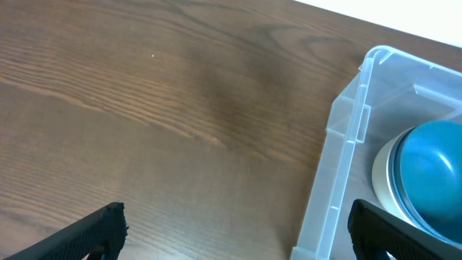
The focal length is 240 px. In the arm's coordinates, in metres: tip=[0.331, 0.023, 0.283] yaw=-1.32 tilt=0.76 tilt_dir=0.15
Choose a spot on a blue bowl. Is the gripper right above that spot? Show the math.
Blue bowl: at (427, 172)
Spot straight below the gripper: (213, 205)
Gap right in the picture ≈ 0.342 m
Gap up in the picture ≈ 0.052 m
Picture right, in the arm's axes = (cos(yaw), sin(yaw)) = (cos(-1.32), sin(-1.32)) = (0.248, -0.969)
Picture up, in the arm's axes = (-sin(yaw), cos(yaw)) = (0.969, 0.248)
Move = gap right · picture right + gap up · picture up = 0.342 · (0.248, -0.969) + 0.052 · (0.969, 0.248) = (0.135, -0.319) m
New position = tip + move = (0.331, 0.023) + (0.135, -0.319) = (0.466, -0.296) m
Length of the move = √(0.135² + (-0.319)²) = 0.346 m
Lined up (within 0.02 m)? 0.346 ≥ 0.02, so no
